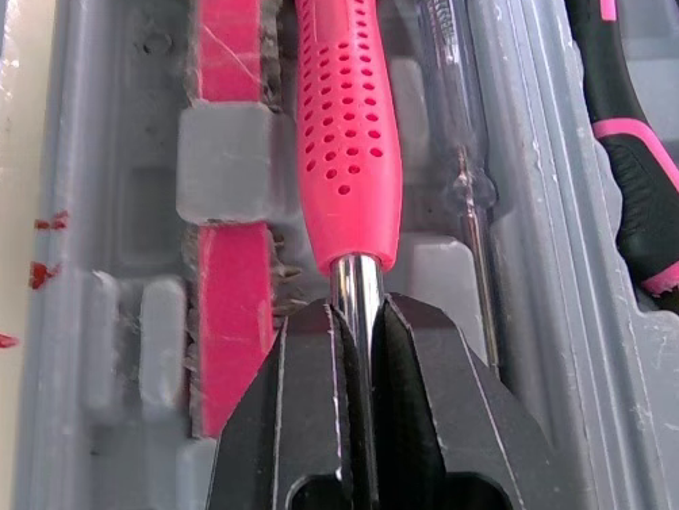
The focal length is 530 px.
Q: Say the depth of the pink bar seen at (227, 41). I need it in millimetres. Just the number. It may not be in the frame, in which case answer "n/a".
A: 132
